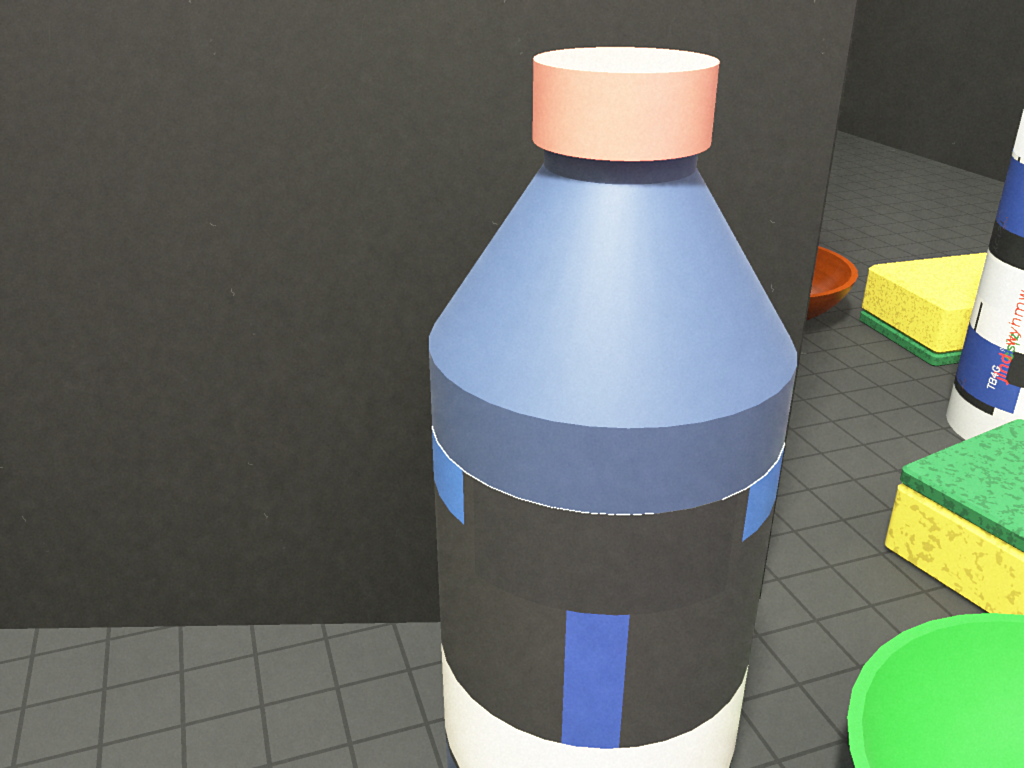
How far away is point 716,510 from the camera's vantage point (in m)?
0.15

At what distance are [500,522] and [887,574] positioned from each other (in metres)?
0.18

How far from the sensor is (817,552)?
29.5cm

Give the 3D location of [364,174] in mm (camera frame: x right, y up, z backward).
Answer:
(-33, 47, -204)

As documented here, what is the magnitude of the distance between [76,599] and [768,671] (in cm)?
19.6

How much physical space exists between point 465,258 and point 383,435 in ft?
0.17

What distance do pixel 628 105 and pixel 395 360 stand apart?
108mm

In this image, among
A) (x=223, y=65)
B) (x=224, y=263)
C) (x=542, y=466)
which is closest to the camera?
(x=542, y=466)

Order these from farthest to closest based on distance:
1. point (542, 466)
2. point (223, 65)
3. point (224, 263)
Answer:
point (224, 263)
point (223, 65)
point (542, 466)

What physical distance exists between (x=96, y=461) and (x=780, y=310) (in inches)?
7.09

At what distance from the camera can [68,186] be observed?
204mm

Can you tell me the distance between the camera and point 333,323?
8.69 inches

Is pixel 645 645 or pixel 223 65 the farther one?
pixel 223 65

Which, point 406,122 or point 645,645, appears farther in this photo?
point 406,122

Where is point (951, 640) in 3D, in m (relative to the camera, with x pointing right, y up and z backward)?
(0.111, -0.065, -0.227)

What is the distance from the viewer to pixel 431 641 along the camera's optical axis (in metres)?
0.26

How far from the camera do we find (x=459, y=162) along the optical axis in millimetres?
204

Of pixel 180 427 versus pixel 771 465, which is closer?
pixel 771 465

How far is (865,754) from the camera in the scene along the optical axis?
19.2 centimetres

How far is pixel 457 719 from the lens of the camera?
193 mm

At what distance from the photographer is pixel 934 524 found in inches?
10.86

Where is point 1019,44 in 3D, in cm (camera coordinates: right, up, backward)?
(38.3, 25.6, -68.0)
